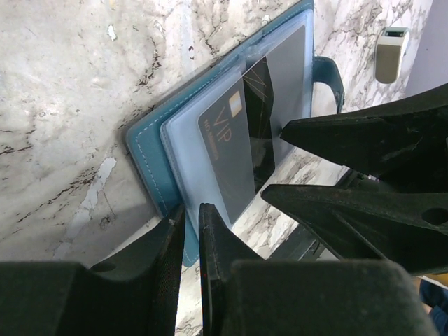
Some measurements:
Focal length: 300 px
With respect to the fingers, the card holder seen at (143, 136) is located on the left.
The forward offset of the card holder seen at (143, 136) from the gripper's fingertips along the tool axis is 7 mm.
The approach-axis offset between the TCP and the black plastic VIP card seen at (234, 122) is 41 mm.
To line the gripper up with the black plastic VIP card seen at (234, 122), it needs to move 22 mm to the right.
